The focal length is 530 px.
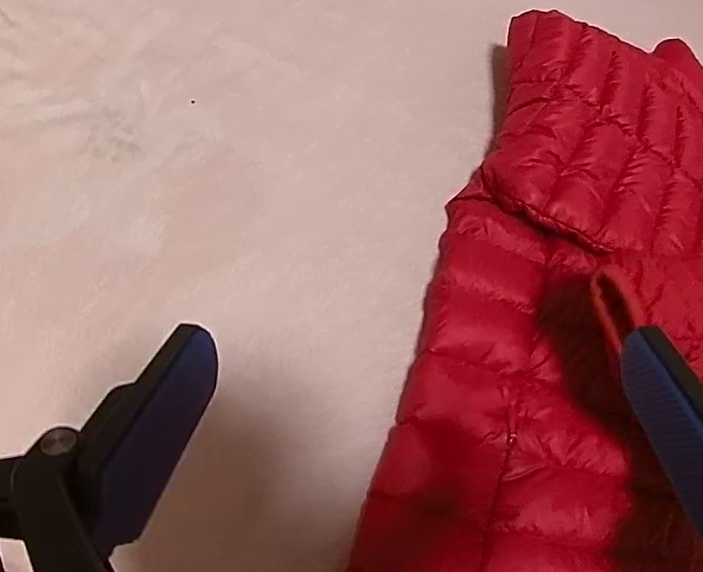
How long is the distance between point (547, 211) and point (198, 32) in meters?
0.24

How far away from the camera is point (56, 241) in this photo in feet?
0.75

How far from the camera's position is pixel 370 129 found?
11.69 inches

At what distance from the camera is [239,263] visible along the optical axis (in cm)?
24.8

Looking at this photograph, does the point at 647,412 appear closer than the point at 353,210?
Yes

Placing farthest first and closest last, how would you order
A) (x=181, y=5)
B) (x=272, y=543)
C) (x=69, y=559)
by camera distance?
(x=181, y=5) > (x=272, y=543) > (x=69, y=559)

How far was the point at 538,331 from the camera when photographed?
246 mm

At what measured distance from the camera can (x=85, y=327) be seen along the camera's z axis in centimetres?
21.8

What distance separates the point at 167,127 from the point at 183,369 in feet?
0.67

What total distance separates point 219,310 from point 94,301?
2.33 inches

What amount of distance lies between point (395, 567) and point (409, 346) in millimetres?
104

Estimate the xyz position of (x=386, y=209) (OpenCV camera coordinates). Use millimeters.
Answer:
(18, -40, 278)

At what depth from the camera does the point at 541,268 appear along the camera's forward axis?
262 mm

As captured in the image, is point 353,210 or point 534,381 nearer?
point 534,381

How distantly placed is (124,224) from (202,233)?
0.04 metres

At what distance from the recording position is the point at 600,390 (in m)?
0.24

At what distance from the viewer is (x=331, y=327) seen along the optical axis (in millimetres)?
246

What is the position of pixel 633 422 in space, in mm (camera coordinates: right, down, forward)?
(134, 73, 230)

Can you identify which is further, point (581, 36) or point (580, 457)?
point (581, 36)

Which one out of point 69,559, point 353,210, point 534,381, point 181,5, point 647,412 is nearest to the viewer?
point 69,559

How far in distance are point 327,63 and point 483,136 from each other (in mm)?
109

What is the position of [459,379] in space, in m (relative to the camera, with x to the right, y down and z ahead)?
(0.046, 0.042, 0.231)

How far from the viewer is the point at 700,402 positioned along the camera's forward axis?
79mm
